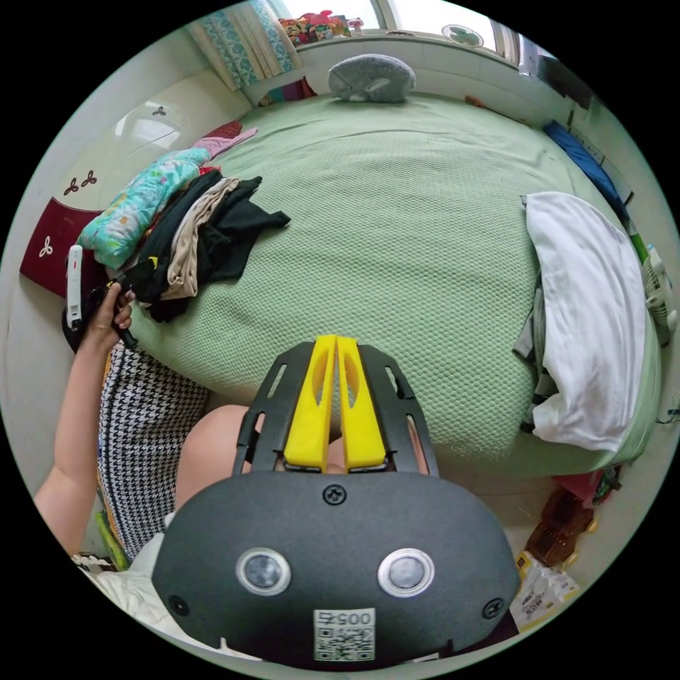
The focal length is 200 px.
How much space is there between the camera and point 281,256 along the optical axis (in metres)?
0.334

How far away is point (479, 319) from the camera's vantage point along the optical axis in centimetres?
23.5

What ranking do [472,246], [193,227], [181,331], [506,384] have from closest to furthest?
[506,384], [472,246], [193,227], [181,331]

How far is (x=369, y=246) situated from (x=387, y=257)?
0.036m

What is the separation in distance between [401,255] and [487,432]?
28.9 centimetres

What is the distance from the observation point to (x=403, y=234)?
0.290 metres

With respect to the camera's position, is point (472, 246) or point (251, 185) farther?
point (251, 185)

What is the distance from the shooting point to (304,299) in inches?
11.96

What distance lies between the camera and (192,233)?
0.309 meters

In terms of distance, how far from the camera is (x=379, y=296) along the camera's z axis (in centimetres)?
28.0

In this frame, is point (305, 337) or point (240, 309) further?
point (240, 309)

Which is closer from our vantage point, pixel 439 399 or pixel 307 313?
pixel 439 399

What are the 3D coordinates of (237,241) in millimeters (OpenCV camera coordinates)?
(-219, -217, 352)

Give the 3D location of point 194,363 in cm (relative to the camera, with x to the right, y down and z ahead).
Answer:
(-32.0, 4.3, 35.9)

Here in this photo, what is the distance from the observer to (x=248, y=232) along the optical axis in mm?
346

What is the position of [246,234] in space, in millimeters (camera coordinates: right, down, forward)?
(-196, -227, 347)

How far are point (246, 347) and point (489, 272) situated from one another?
417mm

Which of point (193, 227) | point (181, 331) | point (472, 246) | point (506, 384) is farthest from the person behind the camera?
point (181, 331)

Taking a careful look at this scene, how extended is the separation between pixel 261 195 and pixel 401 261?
385 mm

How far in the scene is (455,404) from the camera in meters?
0.223

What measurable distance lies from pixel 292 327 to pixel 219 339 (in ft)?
0.565

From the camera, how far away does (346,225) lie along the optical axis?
316 mm
